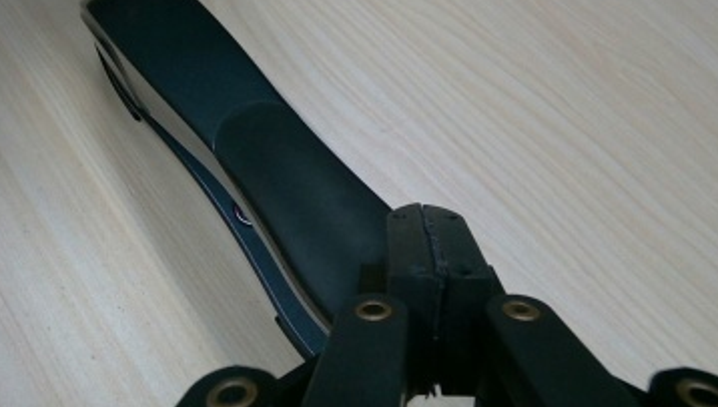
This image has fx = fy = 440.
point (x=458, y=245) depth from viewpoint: 9.4 cm
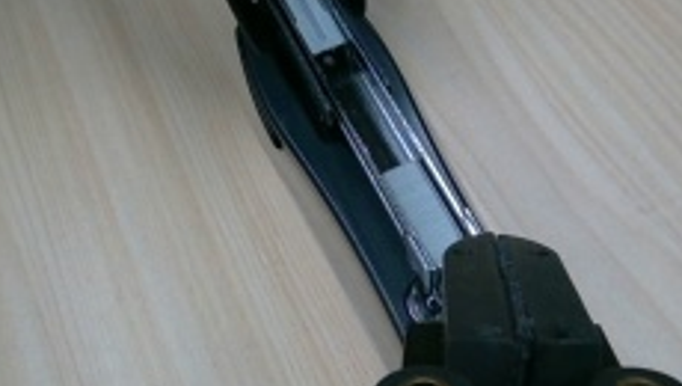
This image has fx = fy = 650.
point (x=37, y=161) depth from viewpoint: 25.6 cm
